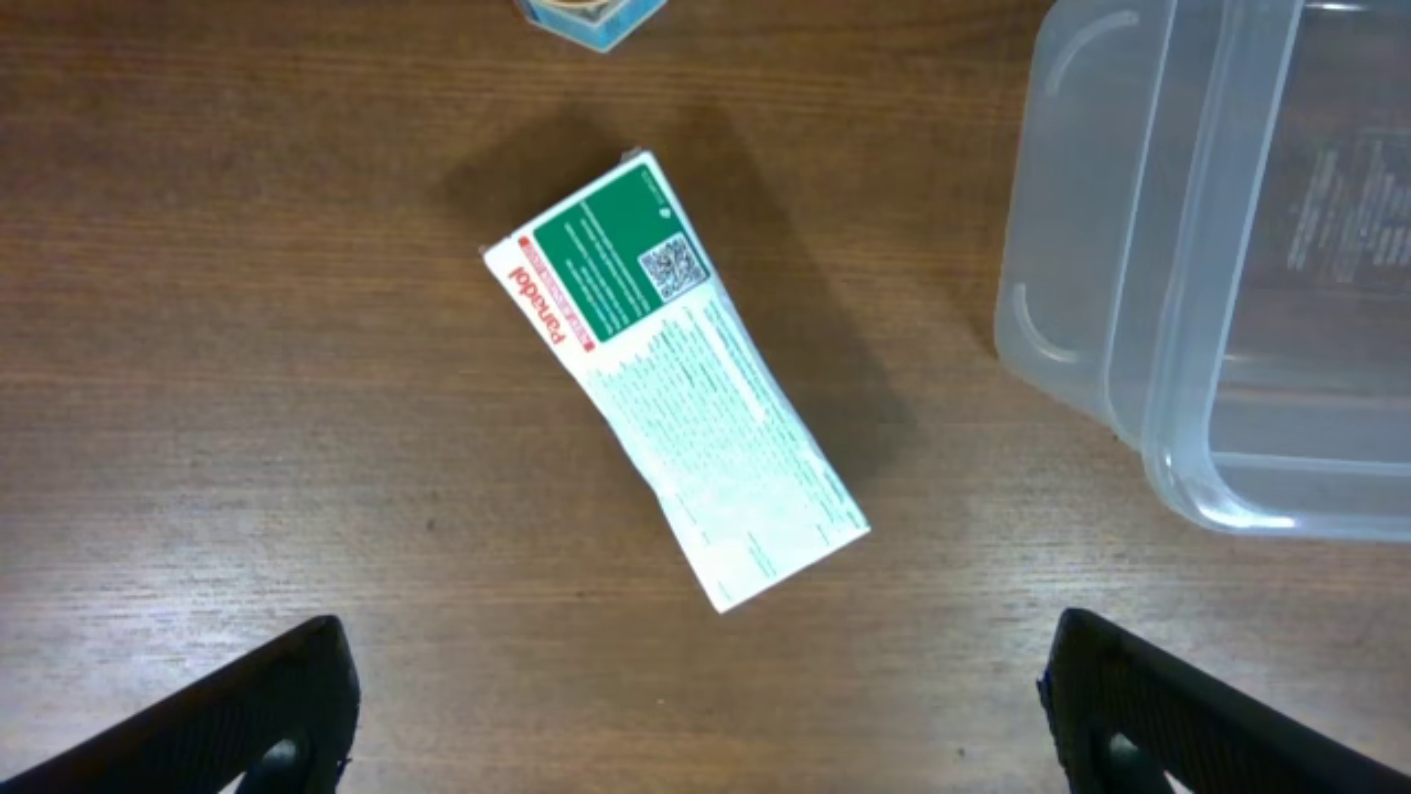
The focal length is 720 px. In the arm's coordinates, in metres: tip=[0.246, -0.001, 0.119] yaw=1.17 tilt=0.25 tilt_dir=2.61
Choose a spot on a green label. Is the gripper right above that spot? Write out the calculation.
Green label: pixel (620, 250)
Where the gripper would land: (691, 447)
Gap right in the image ≈ -0.019 m
Gap up in the image ≈ 0.052 m
Image right, in the arm's axes = (cos(yaw), sin(yaw)) = (cos(1.17), sin(1.17)) = (0.390, 0.921)
Image up, in the arm's axes = (-sin(yaw), cos(yaw)) = (-0.921, 0.390)
Move = gap right · image right + gap up · image up = -0.019 · (0.390, 0.921) + 0.052 · (-0.921, 0.390) = (-0.055, 0.003) m
New position = tip + move = (0.246, -0.001) + (-0.055, 0.003) = (0.191, 0.002) m
Length of the move = √((-0.055)² + 0.003²) = 0.055 m
Lined up (within 0.02 m)? 0.055 ≥ 0.02, so no
